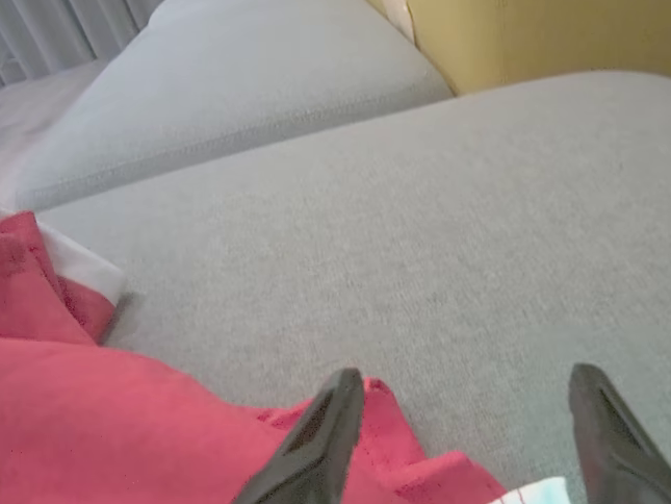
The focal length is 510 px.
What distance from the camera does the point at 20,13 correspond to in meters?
3.509

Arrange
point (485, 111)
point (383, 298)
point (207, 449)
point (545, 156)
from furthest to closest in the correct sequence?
point (485, 111) → point (545, 156) → point (383, 298) → point (207, 449)

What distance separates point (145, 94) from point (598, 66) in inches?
22.74

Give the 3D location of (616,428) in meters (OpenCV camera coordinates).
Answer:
(0.047, 0.029, 0.077)

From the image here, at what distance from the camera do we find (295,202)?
34.2 centimetres

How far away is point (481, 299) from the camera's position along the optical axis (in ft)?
0.742

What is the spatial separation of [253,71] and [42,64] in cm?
339.2

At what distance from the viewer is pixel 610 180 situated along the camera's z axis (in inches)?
10.97

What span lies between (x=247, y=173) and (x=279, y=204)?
0.244ft

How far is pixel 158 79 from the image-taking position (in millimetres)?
827

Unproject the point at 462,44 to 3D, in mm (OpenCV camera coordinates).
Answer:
(156, -253, 656)

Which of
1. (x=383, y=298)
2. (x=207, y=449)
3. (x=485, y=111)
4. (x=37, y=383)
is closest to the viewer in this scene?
(x=207, y=449)

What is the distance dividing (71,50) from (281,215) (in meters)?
3.782

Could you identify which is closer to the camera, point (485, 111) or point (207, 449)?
point (207, 449)

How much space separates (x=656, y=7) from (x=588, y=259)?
1.588 ft

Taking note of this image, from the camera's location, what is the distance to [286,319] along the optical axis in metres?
0.250

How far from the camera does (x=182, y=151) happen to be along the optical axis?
0.678 meters

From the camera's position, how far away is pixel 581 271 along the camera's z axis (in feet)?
0.734

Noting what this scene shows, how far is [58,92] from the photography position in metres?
3.078

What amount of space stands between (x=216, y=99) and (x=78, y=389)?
0.582 m

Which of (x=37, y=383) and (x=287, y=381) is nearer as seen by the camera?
(x=37, y=383)

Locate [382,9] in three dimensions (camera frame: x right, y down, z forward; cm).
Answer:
(10.5, -50.3, 117.6)

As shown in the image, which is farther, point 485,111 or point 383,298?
point 485,111
